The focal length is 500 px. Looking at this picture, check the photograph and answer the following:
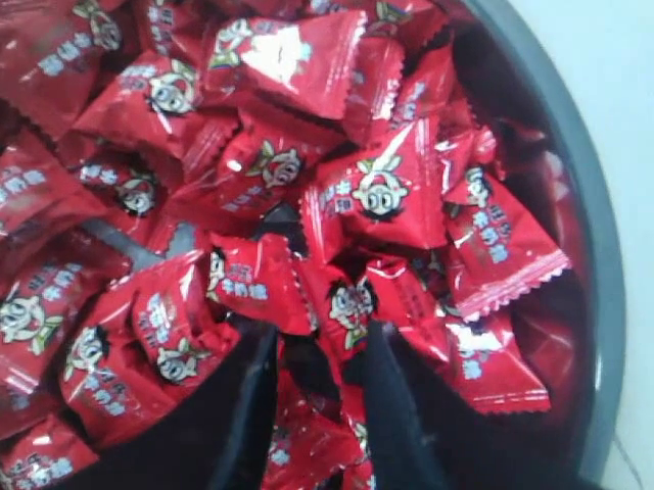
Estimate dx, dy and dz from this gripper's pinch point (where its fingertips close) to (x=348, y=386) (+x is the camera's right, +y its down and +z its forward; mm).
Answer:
(8, 17, 32)

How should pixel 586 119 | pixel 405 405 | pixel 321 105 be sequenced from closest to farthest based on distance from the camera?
pixel 405 405
pixel 321 105
pixel 586 119

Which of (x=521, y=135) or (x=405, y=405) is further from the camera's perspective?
(x=521, y=135)

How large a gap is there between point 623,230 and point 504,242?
2.30 inches

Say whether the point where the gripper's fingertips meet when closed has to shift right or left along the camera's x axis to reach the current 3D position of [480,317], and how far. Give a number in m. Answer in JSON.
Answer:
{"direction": "right", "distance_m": 0.043}

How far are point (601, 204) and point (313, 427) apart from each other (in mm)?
95

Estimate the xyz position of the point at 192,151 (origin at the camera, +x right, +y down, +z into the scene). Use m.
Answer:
(-0.033, -0.018, 0.124)

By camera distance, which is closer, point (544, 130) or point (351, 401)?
point (544, 130)

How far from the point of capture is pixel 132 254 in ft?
0.500

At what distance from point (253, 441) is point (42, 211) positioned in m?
0.081

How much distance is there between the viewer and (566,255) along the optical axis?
5.06 inches

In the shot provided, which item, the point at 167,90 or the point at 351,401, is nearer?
the point at 167,90

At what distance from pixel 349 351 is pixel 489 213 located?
50 mm

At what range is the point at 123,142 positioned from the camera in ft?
0.429

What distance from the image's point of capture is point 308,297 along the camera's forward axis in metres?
0.123

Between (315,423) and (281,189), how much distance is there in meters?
0.066

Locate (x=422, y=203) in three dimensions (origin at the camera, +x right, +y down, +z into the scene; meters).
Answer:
(0.023, -0.005, 0.119)

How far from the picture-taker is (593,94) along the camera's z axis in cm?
16.4

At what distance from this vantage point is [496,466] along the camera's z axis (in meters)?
0.064

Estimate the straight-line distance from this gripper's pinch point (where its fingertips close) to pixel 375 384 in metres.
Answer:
0.020

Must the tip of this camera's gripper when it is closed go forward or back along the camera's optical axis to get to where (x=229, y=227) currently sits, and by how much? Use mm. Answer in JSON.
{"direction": "forward", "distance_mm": 24}

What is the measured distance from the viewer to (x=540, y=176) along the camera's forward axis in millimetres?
132

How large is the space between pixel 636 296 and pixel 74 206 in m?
0.168

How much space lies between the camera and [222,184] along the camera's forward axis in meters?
0.130

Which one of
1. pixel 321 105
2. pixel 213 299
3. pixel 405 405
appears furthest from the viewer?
pixel 213 299

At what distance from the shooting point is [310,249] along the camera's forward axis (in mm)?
132

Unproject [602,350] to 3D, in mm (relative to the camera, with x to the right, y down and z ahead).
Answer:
(66, 30, 121)
